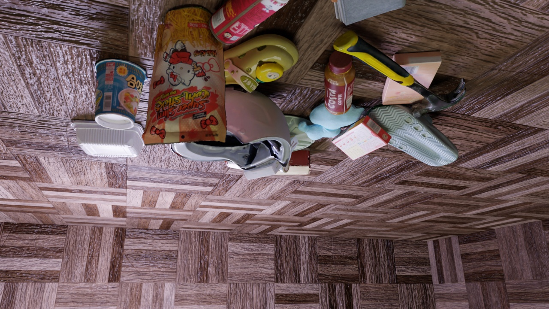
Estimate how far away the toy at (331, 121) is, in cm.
92.4
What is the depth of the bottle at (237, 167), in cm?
112.2
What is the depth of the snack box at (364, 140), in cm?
94.1
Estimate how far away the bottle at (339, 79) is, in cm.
76.5
